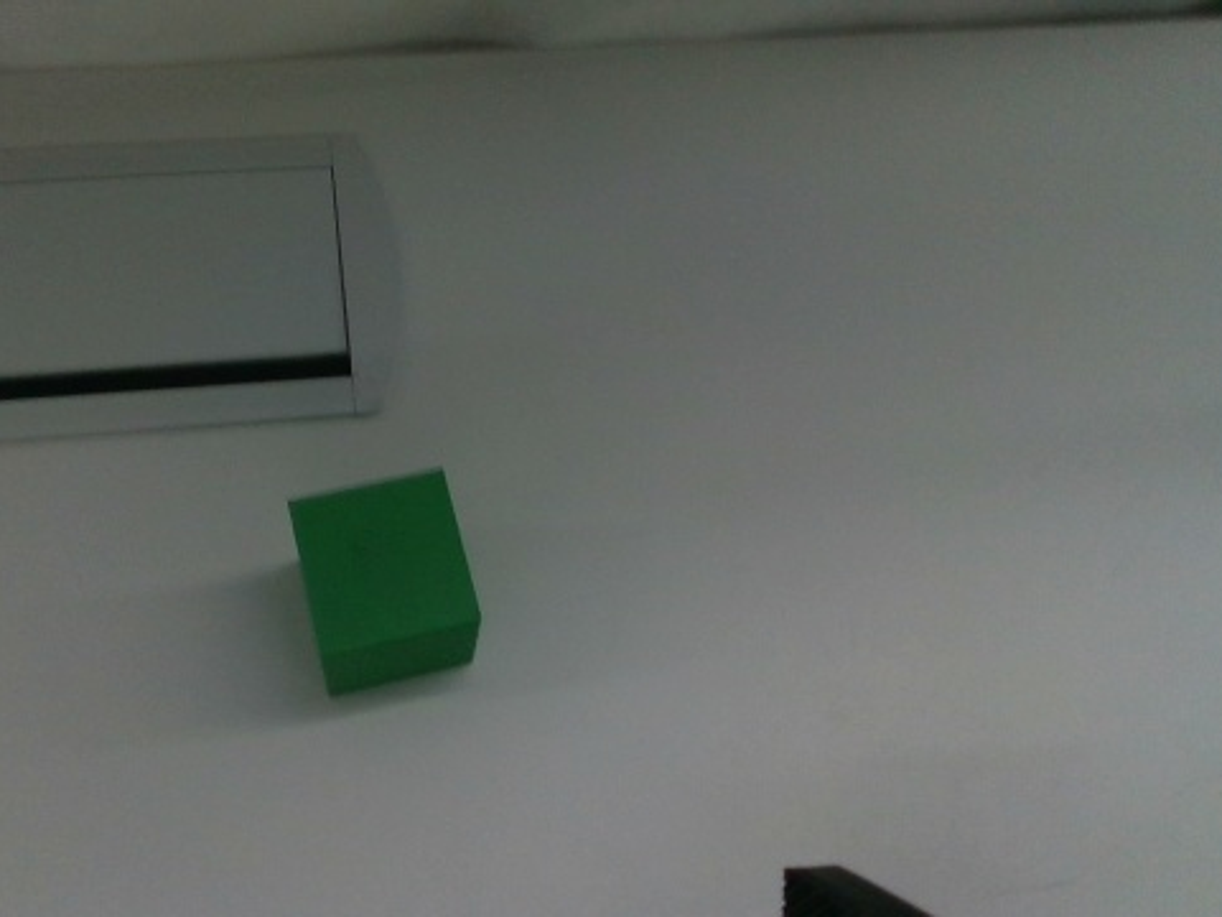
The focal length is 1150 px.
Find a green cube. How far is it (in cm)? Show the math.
Location: (375, 533)
Edge pixels: (367, 484), (408, 676)
Size in pixels = sqrt((408 - 367)**2 + (676 - 484)**2) = 196 px
Actual size ~ 5.6 cm
Depth = focal length * actual size / size in pixels = 1150 * 5.6 / 196 = 32.9 cm
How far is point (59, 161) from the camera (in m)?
0.458
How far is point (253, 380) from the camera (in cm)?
40.9
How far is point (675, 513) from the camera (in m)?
0.388
